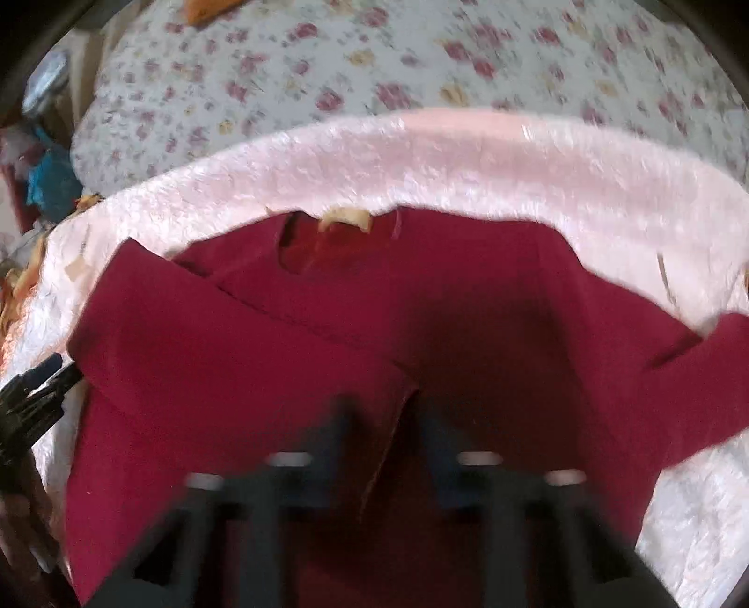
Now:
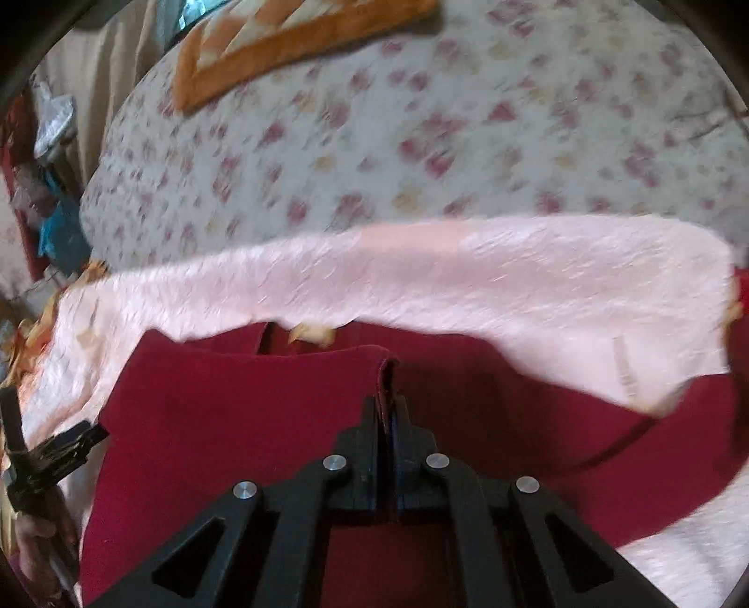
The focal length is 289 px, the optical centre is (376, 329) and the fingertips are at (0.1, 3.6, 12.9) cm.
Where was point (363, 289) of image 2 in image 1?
[406, 173]
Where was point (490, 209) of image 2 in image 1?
[541, 110]
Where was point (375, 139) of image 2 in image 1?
[420, 39]
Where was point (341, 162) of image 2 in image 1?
[380, 57]
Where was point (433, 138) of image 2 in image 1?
[480, 45]
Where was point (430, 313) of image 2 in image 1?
[481, 201]
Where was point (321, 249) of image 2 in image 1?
[356, 133]
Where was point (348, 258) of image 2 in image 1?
[389, 141]
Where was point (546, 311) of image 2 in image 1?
[596, 215]
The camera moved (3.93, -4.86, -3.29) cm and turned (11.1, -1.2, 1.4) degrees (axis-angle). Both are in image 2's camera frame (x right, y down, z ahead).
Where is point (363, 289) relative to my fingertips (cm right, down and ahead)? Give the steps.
In image 1: (406, 173)
Lens distortion: too large to triangulate
Depth ≈ 26.8 cm
Right of the camera = (x - centre x) × depth / focal length = (363 - 376) × 26.8 / 289 = -1.2 cm
Down from the camera = (y - centre y) × depth / focal length = (289 - 329) × 26.8 / 289 = -3.7 cm
From the fingertips = (right, down, depth) - fingertips = (-1.2, -3.7, 26.8) - (0.1, 3.6, 12.9) = (-1.3, -7.3, 13.9) cm
Between the fingers? no
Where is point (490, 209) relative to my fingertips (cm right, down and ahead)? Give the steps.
In image 1: (541, 110)
Lens distortion: too large to triangulate
Depth ≈ 23.9 cm
Right of the camera ≈ 10.7 cm
Down from the camera ≈ -11.3 cm
From the fingertips = (right, down, depth) - fingertips = (10.7, -11.3, 23.9) - (0.1, 3.6, 12.9) = (10.6, -14.9, 11.0) cm
Between the fingers? no
